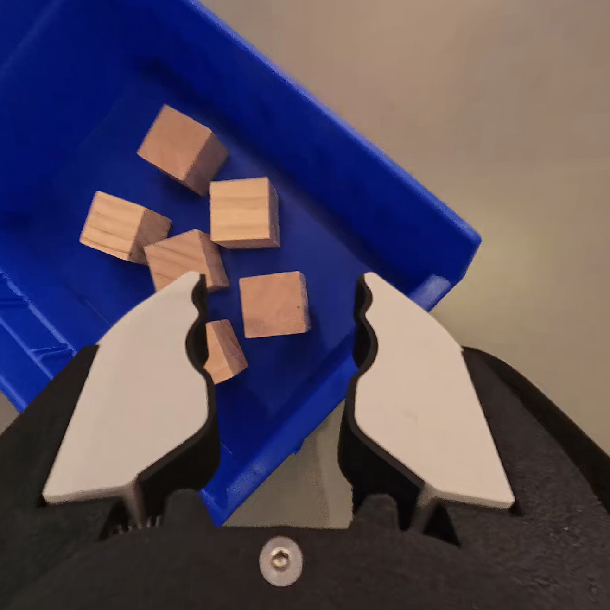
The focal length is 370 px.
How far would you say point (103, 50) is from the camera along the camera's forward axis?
0.827 ft

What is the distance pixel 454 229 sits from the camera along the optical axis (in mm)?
165

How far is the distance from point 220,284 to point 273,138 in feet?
0.34

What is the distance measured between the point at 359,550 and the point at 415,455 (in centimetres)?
2.2

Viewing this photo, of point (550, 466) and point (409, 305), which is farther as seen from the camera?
point (409, 305)

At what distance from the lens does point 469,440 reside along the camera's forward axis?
73 mm

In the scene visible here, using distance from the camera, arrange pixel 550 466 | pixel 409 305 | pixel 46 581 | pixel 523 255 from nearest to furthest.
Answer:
pixel 46 581
pixel 550 466
pixel 409 305
pixel 523 255

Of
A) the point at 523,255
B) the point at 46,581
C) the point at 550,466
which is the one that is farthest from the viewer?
the point at 523,255

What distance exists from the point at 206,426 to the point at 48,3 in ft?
0.92

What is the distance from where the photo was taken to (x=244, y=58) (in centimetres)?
18.1

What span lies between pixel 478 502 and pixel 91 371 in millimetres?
80

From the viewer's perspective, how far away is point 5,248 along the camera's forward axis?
267mm

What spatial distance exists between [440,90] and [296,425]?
9.58 inches

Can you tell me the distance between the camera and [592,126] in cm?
25.0

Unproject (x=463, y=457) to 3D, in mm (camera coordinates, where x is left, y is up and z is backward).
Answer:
(-28, -27, -70)

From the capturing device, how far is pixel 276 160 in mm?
267

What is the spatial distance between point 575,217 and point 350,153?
0.17 m

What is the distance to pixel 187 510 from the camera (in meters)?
0.06

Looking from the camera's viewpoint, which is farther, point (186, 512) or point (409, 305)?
point (409, 305)

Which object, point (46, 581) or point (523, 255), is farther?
point (523, 255)

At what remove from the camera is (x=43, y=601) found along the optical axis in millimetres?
44

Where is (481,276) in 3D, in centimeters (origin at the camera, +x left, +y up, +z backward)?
(-11.8, 2.0, -25.8)

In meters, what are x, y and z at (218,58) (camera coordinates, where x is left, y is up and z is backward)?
(0.048, 0.137, -0.203)
